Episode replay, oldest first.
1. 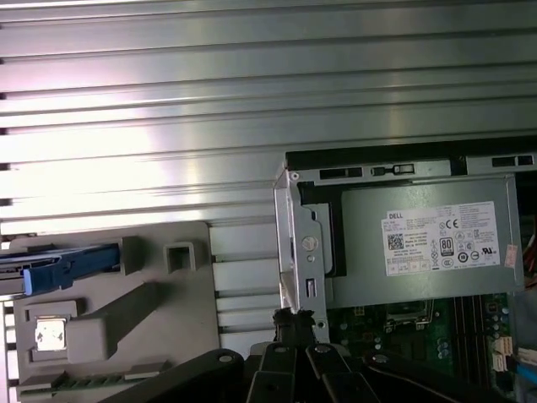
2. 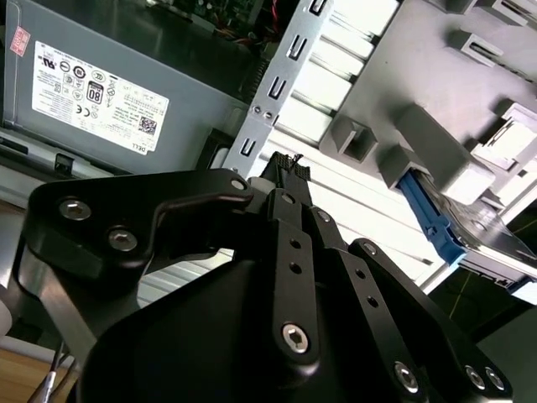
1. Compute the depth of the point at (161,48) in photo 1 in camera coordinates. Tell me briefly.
Looks like 0.379 m.
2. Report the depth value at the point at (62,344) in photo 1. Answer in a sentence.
That's 0.343 m.
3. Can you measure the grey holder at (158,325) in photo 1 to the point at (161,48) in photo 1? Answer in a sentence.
That's roughly 0.309 m.
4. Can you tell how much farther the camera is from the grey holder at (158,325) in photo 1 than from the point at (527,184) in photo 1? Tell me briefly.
About 0.126 m further away.
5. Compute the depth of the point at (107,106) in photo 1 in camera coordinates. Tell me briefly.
Around 0.375 m.
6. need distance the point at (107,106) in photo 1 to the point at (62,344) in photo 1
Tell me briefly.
Around 0.261 m, point to point.
